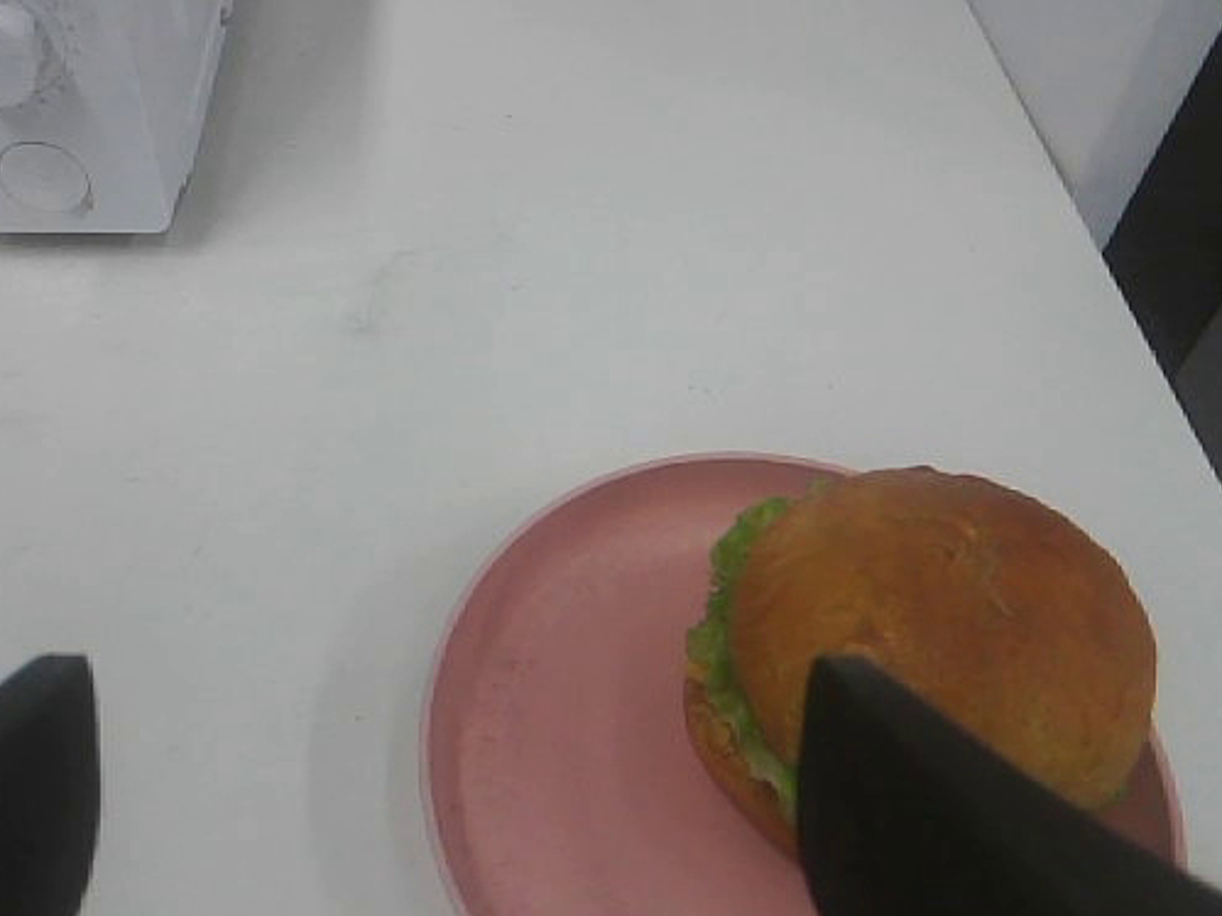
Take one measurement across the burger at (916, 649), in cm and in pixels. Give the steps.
Real span ≈ 11.7 cm
Edges: (687, 682), (1147, 616)
Span in the image = √((1147 - 687)² + (682 - 616)²) = 465 px
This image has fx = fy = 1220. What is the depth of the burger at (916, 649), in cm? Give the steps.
Distance from the camera = focal length · real span / span in the image = 1220 · 11.7 / 465 = 30.7 cm
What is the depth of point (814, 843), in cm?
11.7
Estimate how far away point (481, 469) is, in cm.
45.4
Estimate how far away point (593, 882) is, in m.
0.346
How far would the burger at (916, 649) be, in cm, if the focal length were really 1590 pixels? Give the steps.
Distance from the camera = focal length · real span / span in the image = 1590 · 11.7 / 465 = 40.0 cm
